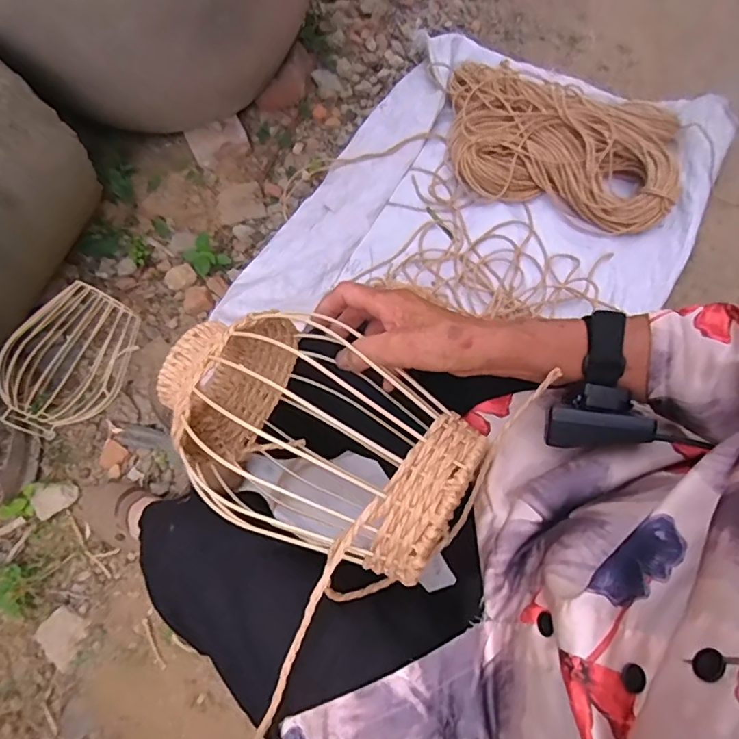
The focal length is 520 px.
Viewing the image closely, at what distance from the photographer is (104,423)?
3.100ft

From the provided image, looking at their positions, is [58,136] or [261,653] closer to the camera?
[261,653]

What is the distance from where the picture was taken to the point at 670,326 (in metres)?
0.359

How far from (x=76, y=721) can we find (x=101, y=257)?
0.809 meters

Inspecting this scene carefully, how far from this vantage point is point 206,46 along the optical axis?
0.923 metres

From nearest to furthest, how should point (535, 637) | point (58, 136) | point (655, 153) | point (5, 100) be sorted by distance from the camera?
point (535, 637) → point (5, 100) → point (58, 136) → point (655, 153)

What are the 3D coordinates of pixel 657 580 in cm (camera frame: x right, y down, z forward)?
(14.7, 10.8, 26.7)

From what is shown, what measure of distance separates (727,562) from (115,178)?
3.703 feet

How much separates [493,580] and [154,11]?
858mm

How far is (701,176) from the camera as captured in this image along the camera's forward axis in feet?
3.442

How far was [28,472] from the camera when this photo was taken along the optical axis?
88.6 cm

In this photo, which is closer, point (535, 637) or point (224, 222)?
point (535, 637)

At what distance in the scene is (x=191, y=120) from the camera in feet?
3.658

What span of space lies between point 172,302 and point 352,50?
78.2cm

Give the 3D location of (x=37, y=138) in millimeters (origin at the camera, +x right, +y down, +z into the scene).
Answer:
(-500, -347, 786)

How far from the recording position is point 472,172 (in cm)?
106.7

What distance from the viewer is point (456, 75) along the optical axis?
3.791 ft

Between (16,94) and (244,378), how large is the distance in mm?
613

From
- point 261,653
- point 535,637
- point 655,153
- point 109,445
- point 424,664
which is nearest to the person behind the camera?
point 535,637

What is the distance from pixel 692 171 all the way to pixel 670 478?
3.087ft

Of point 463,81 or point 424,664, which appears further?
point 463,81

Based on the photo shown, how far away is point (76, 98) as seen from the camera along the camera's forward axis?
947mm

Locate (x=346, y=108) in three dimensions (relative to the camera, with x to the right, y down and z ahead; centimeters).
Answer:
(-5.4, -61.6, 123.2)
